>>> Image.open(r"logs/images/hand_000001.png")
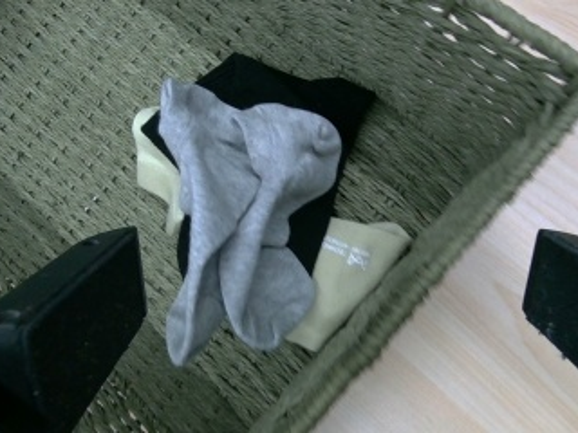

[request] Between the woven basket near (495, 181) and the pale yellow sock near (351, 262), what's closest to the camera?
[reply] woven basket
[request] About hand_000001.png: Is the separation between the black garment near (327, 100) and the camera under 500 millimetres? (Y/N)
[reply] Y
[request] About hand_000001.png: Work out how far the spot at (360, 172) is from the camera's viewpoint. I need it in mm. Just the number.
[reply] 246
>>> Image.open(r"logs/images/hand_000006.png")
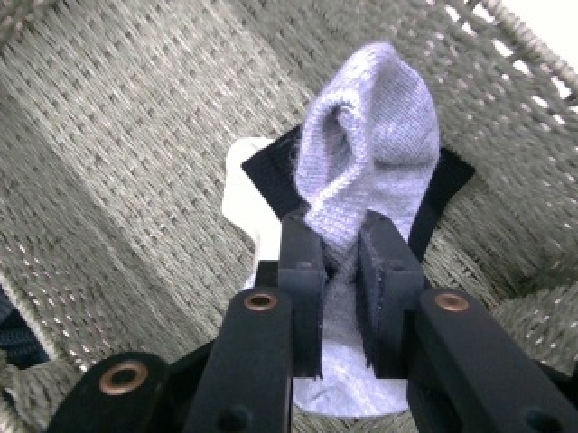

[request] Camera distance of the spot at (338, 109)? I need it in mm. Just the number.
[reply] 85
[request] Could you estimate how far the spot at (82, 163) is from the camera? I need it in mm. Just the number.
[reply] 285
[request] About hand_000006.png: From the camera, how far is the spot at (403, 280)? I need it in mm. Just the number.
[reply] 78
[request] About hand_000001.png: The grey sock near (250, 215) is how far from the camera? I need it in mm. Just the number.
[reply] 196
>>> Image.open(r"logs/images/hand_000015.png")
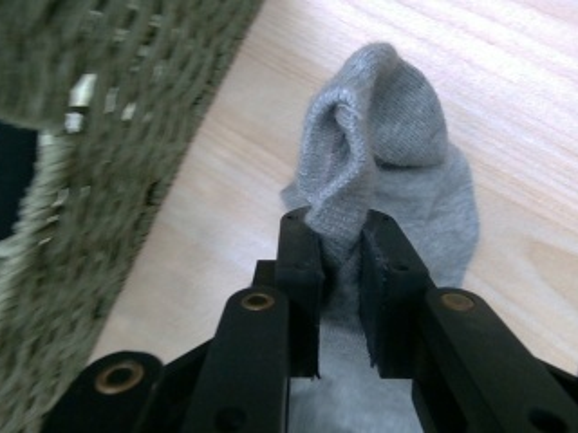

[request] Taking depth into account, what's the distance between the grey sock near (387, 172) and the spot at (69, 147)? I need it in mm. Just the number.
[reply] 84
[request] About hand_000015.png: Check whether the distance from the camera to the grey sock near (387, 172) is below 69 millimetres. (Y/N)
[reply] N
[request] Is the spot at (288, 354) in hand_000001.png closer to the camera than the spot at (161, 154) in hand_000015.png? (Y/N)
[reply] N
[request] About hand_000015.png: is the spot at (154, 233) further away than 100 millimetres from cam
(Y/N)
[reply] Y
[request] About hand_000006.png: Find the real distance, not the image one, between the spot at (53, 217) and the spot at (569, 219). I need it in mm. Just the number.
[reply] 327
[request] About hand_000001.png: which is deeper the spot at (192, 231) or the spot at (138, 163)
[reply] spot at (138, 163)
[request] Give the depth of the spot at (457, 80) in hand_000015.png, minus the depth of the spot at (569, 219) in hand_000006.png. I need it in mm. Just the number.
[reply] -61
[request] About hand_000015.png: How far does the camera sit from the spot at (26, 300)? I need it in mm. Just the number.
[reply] 114
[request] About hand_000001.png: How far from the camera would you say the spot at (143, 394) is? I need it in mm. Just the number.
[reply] 254
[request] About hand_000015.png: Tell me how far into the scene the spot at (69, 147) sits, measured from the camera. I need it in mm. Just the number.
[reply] 99
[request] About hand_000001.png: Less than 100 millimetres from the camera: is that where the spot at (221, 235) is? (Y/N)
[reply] N
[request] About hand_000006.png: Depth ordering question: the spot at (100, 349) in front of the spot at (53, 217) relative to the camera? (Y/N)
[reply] Y
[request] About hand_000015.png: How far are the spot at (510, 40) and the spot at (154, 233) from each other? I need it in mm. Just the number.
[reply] 157
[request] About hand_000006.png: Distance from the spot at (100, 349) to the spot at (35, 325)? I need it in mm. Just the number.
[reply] 41
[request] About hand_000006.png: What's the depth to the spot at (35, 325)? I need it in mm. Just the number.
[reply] 208
